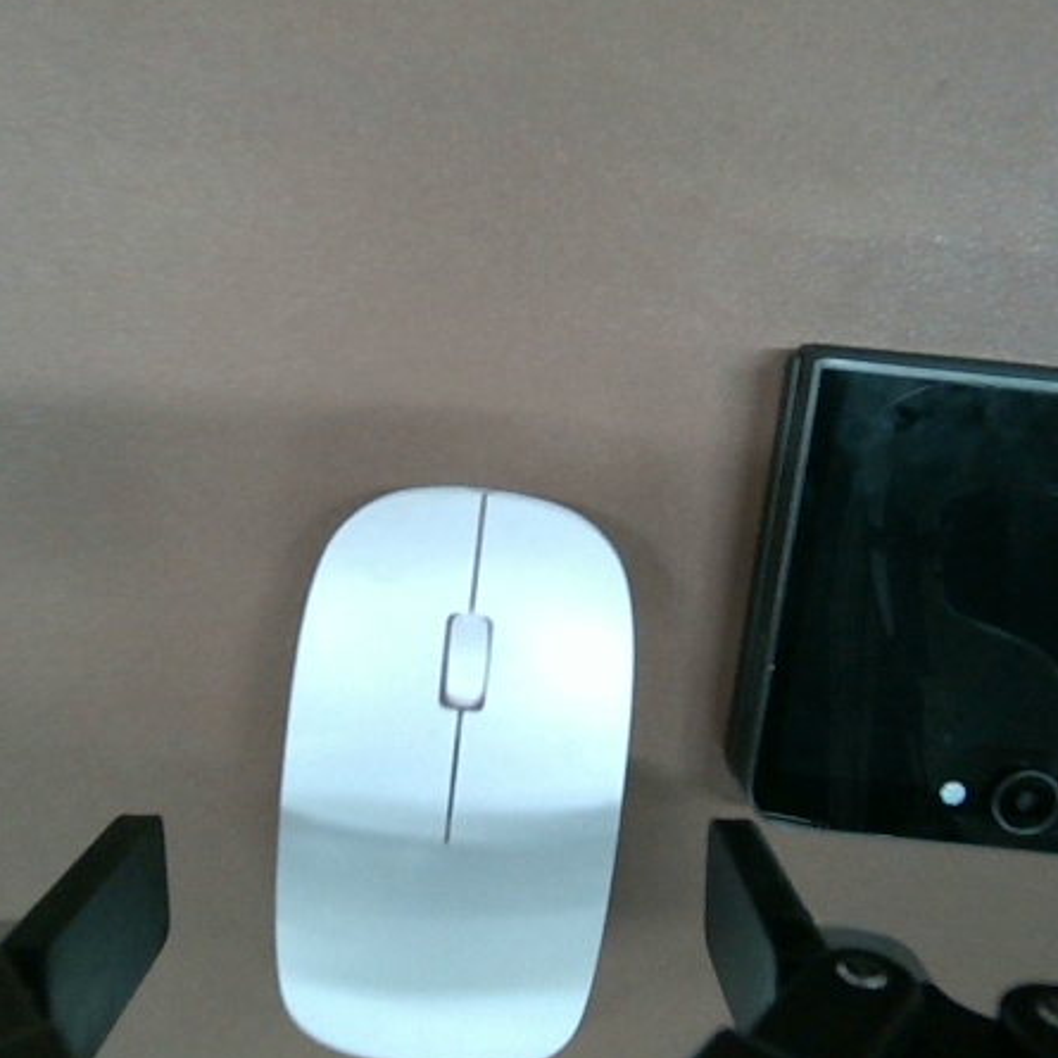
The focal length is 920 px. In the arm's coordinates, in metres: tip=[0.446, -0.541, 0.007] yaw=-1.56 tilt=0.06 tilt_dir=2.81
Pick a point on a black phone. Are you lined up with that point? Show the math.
Black phone: pixel (987, 602)
Spot straight below the gripper: (436, 879)
Gap right in the image ≈ 0.091 m
Gap up in the image ≈ 0.051 m
Image right, in the arm's axes = (cos(yaw), sin(yaw)) = (cos(-1.56), sin(-1.56)) = (0.011, -1.000)
Image up, in the arm's axes = (-sin(yaw), cos(yaw)) = (1.000, 0.011)
Move = gap right · image right + gap up · image up = 0.091 · (0.011, -1.000) + 0.051 · (1.000, 0.011) = (0.052, -0.090) m
New position = tip + move = (0.446, -0.541) + (0.052, -0.090) = (0.498, -0.631) m
Distance to move = √(0.052² + (-0.090)²) = 0.104 m
Lined up (within 0.02 m)? 0.104 ≥ 0.02, so no
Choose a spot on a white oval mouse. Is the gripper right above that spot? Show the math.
White oval mouse: pixel (455, 807)
Spot straight below the gripper: (436, 879)
Gap right in the image ≈ 0.004 m
Gap up in the image ≈ 0.020 m
Image right, in the arm's axes = (cos(yaw), sin(yaw)) = (cos(-1.56), sin(-1.56)) = (0.011, -1.000)
Image up, in the arm's axes = (-sin(yaw), cos(yaw)) = (1.000, 0.011)
Move = gap right · image right + gap up · image up = 0.004 · (0.011, -1.000) + 0.020 · (1.000, 0.011) = (0.020, -0.004) m
New position = tip + move = (0.446, -0.541) + (0.020, -0.004) = (0.466, -0.545) m
Distance to move = √(0.020² + (-0.004)²) = 0.02040 m
Lined up (within 0.02 m)? 0.02040 ≥ 0.02, so no
